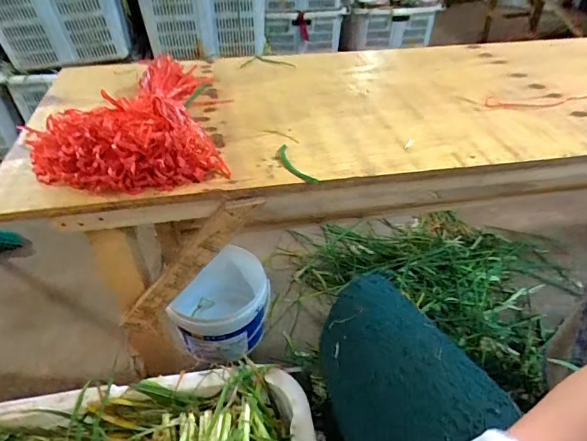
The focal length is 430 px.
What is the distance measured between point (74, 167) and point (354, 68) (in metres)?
0.59

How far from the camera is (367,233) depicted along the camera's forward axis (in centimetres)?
141.8

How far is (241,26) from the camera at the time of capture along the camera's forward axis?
68.13 inches

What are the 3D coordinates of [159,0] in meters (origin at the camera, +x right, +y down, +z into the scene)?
(-0.430, -0.706, 1.369)

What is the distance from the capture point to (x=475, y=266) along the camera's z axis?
4.117 feet

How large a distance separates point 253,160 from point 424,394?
351 mm

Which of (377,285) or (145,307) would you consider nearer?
(377,285)

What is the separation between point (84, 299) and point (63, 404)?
25.82 inches

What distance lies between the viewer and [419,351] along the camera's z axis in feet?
1.61

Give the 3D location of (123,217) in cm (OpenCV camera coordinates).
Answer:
(-21.1, -0.4, 53.1)

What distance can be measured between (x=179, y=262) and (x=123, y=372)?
1.981 feet

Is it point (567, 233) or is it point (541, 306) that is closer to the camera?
point (541, 306)

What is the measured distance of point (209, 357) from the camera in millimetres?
1022

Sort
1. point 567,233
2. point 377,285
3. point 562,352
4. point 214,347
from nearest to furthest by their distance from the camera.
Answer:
point 377,285 < point 562,352 < point 214,347 < point 567,233

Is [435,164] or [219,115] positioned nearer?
[435,164]

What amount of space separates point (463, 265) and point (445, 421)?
0.86m

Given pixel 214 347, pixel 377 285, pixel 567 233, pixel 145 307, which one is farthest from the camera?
pixel 567 233

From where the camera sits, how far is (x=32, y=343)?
109.0cm

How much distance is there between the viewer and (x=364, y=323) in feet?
1.68

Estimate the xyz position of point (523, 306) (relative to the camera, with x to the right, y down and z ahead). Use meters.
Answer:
(0.661, 0.247, 1.222)

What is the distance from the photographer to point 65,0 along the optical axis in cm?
136.1

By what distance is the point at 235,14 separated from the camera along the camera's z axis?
1672 millimetres

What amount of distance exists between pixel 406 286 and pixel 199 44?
44.22 inches
